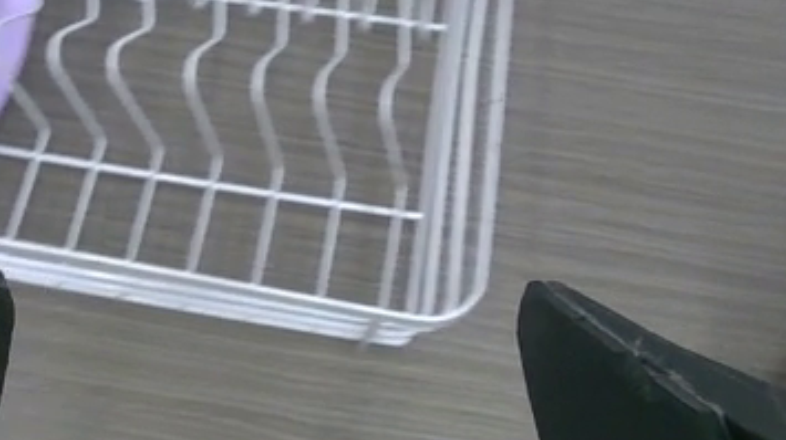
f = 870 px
Find the rack. Give the pixel, then the depth in meters. Format: JSON
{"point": [226, 69], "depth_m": 0.470}
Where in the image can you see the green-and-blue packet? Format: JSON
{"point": null}
